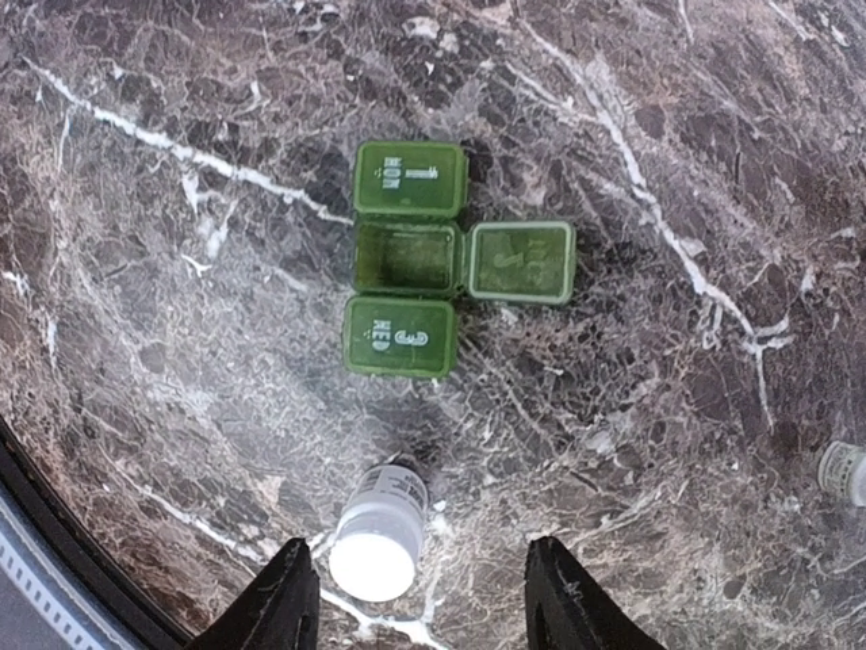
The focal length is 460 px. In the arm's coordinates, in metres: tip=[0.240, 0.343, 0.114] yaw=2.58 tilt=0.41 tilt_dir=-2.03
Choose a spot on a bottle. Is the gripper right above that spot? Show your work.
Bottle: pixel (380, 528)
Where the gripper would land: (433, 438)
Gap right in the picture: about -0.016 m
Gap up in the picture: about -0.016 m
Picture right, in the arm's axes = (cos(yaw), sin(yaw)) = (cos(2.58), sin(2.58)) = (-0.846, 0.533)
Picture up, in the arm's axes = (-sin(yaw), cos(yaw)) = (-0.533, -0.846)
Move = gap right * picture right + gap up * picture up = -0.016 * (-0.846, 0.533) + (-0.016) * (-0.533, -0.846) = (0.022, 0.005) m
Goal = tip + move = (0.240, 0.343) + (0.022, 0.005) = (0.262, 0.348) m
Distance to move = sqrt(0.022^2 + 0.005^2) = 0.023 m
Lined up (within 0.02 m)? 0.023 >= 0.02, so no
